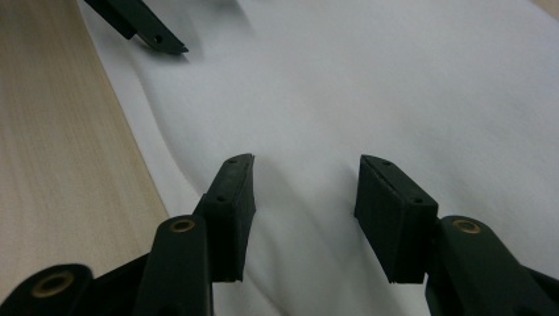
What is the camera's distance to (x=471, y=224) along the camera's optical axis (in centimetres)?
6.6

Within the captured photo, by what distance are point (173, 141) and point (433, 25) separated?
13.9cm

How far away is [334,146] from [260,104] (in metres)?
0.038

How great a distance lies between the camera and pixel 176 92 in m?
0.131

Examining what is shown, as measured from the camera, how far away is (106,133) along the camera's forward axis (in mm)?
125

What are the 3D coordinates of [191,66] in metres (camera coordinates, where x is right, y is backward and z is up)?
(-0.041, -0.136, 0.044)

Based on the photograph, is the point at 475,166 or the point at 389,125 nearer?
the point at 475,166

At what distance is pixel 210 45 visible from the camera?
14.0cm

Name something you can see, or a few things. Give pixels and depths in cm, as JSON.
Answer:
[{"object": "cloth", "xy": [397, 86], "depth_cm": 13.3}]

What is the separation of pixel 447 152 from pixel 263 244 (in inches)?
3.03

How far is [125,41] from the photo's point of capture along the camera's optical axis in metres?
0.141

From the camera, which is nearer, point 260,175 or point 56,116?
point 260,175

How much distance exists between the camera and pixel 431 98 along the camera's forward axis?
129mm

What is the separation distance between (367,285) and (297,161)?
0.053 metres

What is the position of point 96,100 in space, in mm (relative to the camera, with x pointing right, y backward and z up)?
(-83, -131, 27)

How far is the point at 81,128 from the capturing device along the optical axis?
0.125m

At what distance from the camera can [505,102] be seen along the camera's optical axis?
11.7 cm
